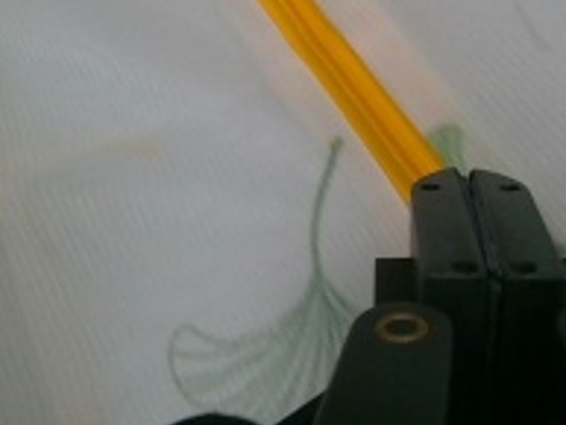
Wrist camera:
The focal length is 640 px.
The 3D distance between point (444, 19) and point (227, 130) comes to 59 mm.
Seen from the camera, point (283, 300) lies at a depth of 119 mm.
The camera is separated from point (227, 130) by 139 mm.
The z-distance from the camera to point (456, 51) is 143 mm.
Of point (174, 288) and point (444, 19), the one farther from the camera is point (444, 19).
